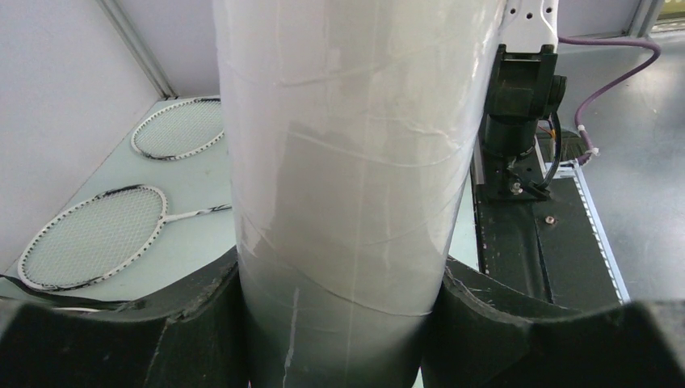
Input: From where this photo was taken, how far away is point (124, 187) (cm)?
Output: About 62.7 cm.
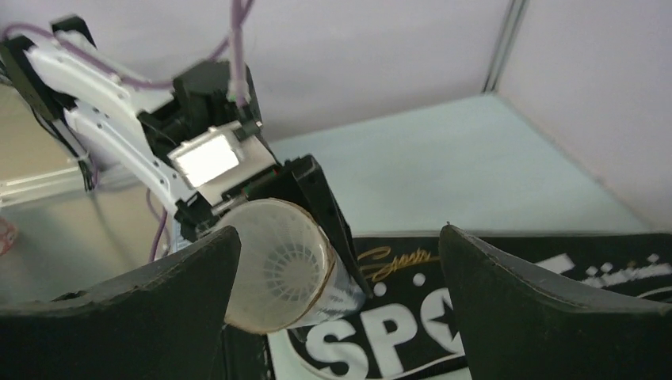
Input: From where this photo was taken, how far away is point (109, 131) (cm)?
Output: About 45.6 cm.
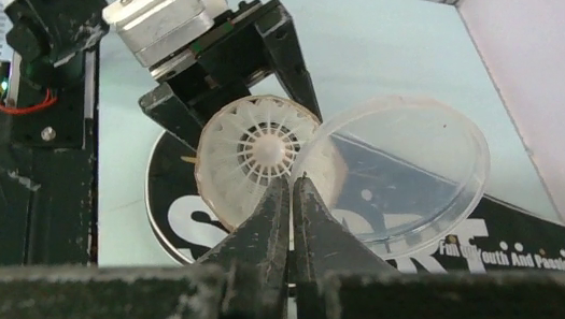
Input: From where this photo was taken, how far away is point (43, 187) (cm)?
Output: About 49.1 cm.
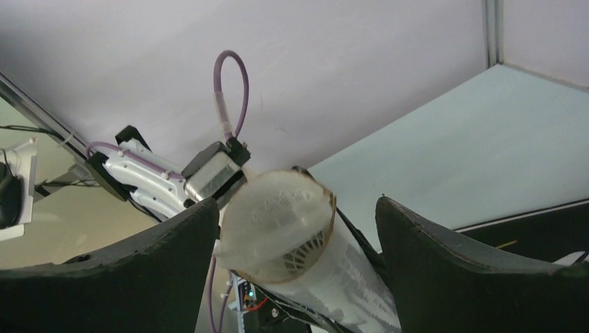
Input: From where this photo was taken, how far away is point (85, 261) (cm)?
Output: About 7.4 cm.
